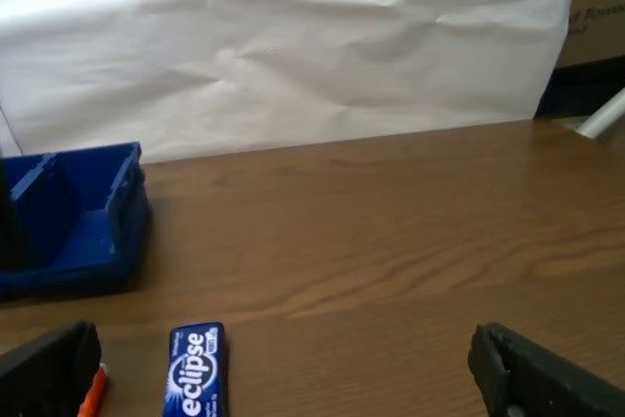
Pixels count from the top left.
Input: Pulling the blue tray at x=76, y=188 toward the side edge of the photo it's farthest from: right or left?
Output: right
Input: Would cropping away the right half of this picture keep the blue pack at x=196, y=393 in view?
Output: yes
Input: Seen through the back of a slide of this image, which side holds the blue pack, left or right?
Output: right
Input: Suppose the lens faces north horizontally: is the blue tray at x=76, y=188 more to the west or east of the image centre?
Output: west
